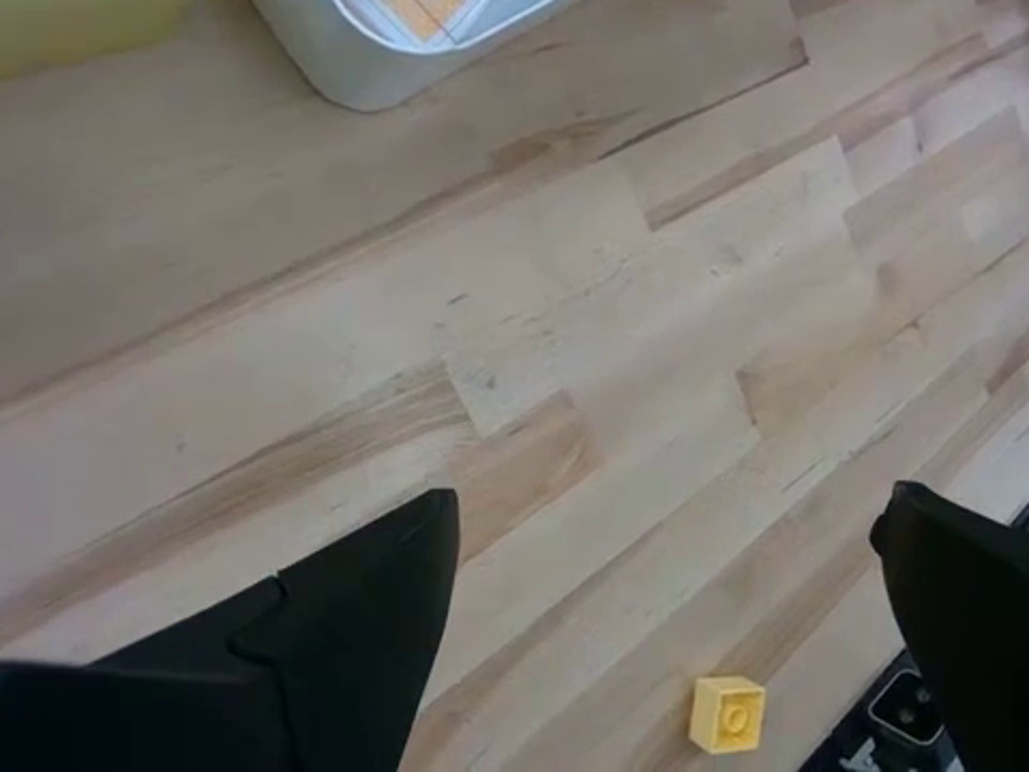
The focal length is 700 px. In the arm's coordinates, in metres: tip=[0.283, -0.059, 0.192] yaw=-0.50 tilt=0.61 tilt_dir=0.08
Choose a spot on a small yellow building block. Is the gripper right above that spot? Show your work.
Small yellow building block: pixel (732, 698)
Going straight down, the gripper lands at: (380, 428)
Offset right in the picture ≈ 0.172 m
Offset up in the picture ≈ -0.149 m
Picture right, in the arm's axes = (cos(yaw), sin(yaw)) = (cos(-0.50), sin(-0.50)) = (0.878, -0.479)
Picture up, in the arm's axes = (-sin(yaw), cos(yaw)) = (0.479, 0.878)
Move = offset right × picture right + offset up × picture up = 0.172 × (0.878, -0.479) + (-0.149) × (0.479, 0.878) = (0.080, -0.213) m
Goal = tip + move = (0.283, -0.059) + (0.080, -0.213) = (0.363, -0.272) m
Length of the move = √(0.080² + (-0.213)²) = 0.228 m
Lined up (within 0.02 m)? 0.228 ≥ 0.02, so no
